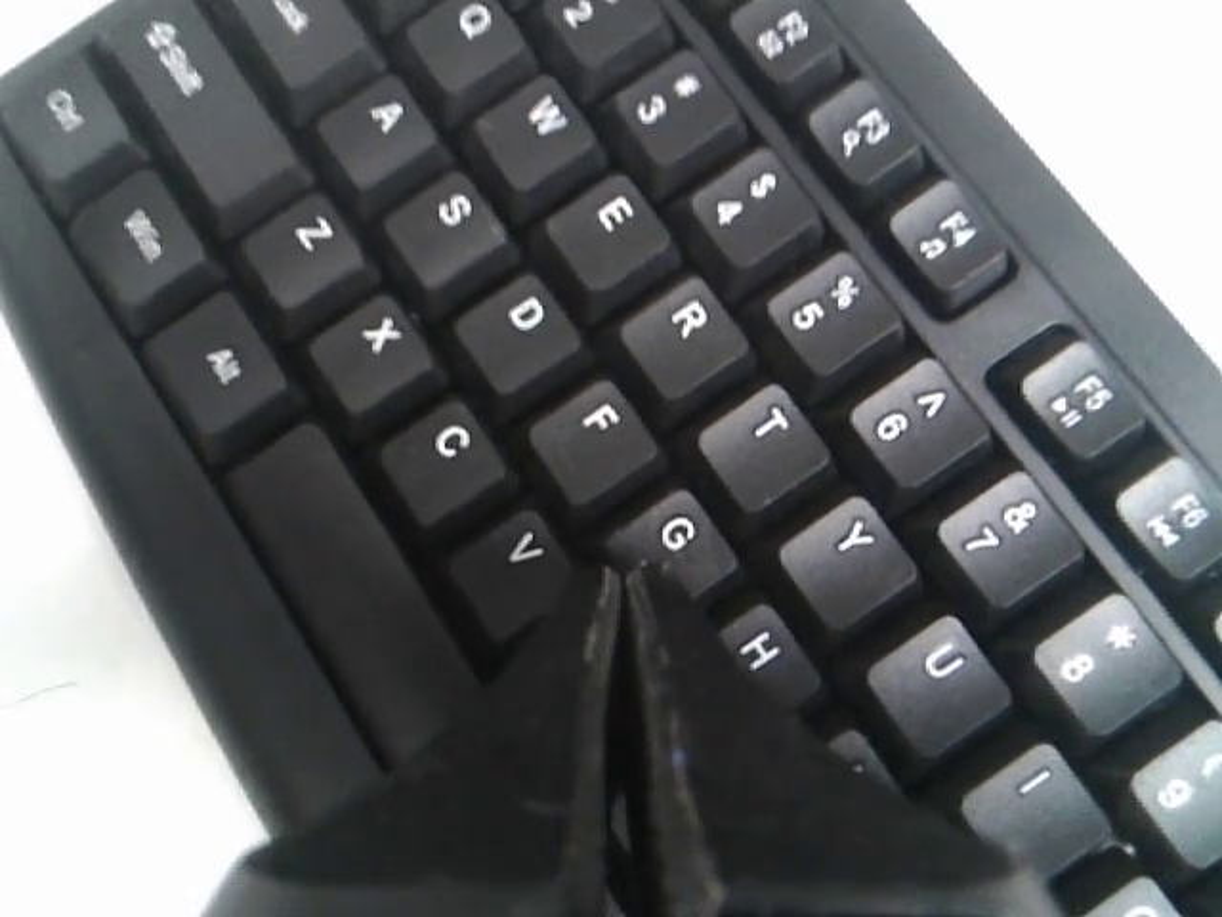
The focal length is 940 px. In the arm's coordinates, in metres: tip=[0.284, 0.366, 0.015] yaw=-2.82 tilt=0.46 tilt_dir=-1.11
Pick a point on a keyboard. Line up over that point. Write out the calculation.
Keyboard: at (417, 306)
Where the gripper would land: (623, 677)
Offset right in the image ≈ -0.031 m
Offset up in the image ≈ 0.052 m
Image right, in the arm's axes = (cos(yaw), sin(yaw)) = (cos(-2.82), sin(-2.82)) = (-0.949, -0.316)
Image up, in the arm's axes = (-sin(yaw), cos(yaw)) = (0.316, -0.949)
Move = offset right * image right + offset up * image up = -0.031 * (-0.949, -0.316) + 0.052 * (0.316, -0.949) = (0.046, -0.040) m
Goal = tip + move = (0.284, 0.366) + (0.046, -0.040) = (0.330, 0.326) m
Distance to move = sqrt(0.046^2 + (-0.040)^2) = 0.061 m
Lined up to begin with (within 0.02 m)? 0.061 >= 0.02, so no
